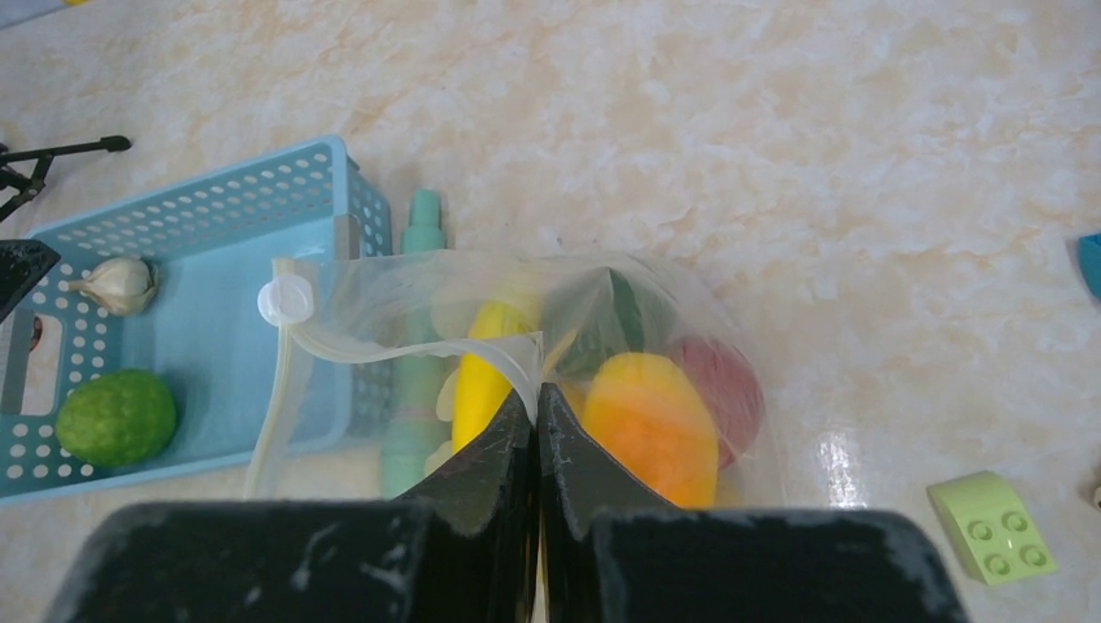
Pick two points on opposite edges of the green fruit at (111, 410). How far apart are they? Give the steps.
Physical span ≈ 6.7 cm
Edge pixels: (101, 377), (129, 462)
Span in pixels = sqrt((129 - 101)^2 + (462 - 377)^2) = 89 px
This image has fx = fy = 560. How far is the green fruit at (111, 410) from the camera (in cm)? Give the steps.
Distance from the camera = focal length * physical span / span in pixels = 560 * 6.7 / 89 = 42.2 cm
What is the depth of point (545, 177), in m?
0.42
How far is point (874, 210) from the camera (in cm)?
35.0
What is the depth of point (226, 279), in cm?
47.8
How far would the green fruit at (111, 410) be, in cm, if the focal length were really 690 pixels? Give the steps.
Distance from the camera = focal length * physical span / span in pixels = 690 * 6.7 / 89 = 51.9 cm
